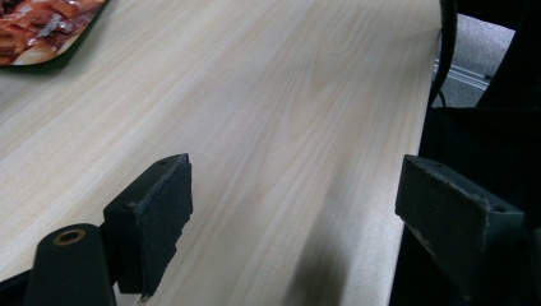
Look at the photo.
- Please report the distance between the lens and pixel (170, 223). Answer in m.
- 0.078 m
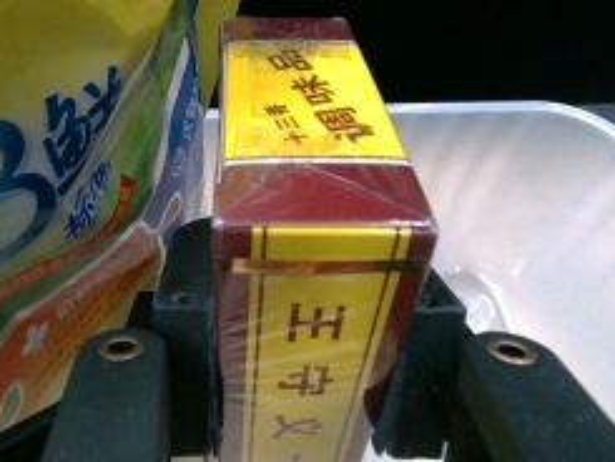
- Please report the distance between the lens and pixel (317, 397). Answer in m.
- 0.078 m
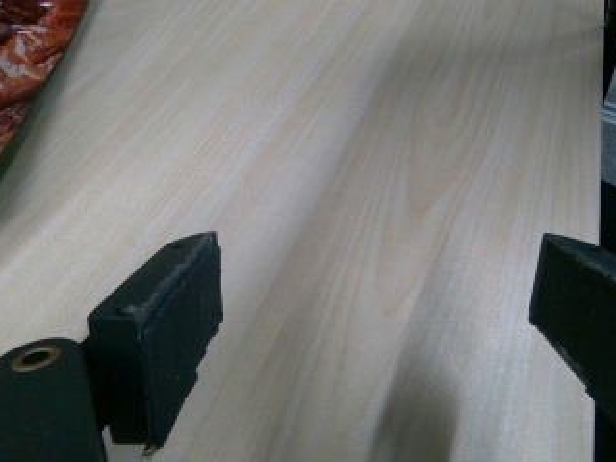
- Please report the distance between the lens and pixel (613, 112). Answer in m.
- 1.052 m
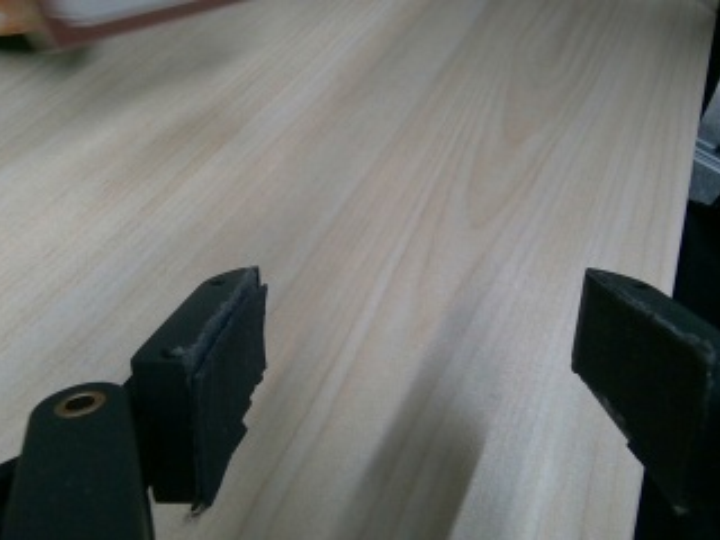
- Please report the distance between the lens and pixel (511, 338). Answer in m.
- 0.136 m
